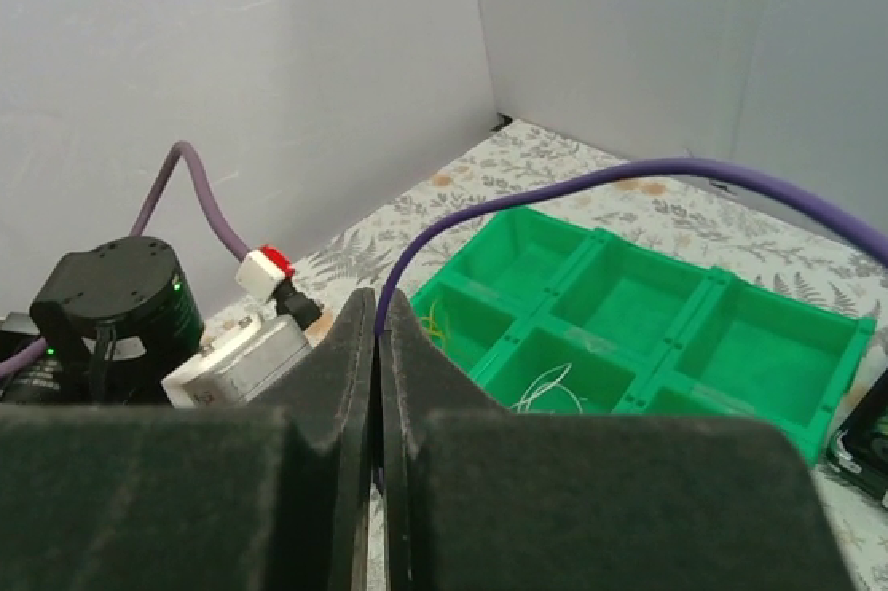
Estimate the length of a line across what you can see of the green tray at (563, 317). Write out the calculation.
Real size ≈ 35.9 cm
Edges: (432, 277), (833, 412)
Size in the image = √((833 − 432)² + (412 − 277)²) = 423 px
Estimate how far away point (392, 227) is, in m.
0.886
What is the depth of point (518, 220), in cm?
75.2
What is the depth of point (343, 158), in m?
0.922
